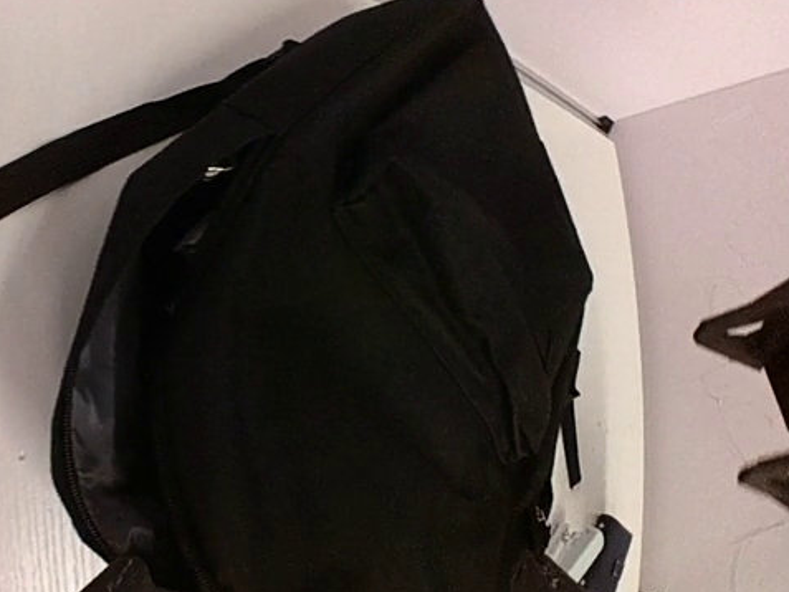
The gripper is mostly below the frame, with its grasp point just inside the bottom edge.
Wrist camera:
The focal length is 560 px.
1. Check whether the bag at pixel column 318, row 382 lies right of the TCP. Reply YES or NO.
NO
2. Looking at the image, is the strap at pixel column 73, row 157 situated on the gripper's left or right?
left
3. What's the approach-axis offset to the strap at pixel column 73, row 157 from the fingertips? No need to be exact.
22cm
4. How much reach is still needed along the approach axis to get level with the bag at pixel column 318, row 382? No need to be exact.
15cm
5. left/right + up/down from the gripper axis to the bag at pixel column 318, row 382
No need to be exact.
left: 1cm and down: 6cm
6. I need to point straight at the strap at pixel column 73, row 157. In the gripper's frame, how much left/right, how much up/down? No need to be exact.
left: 15cm and up: 4cm
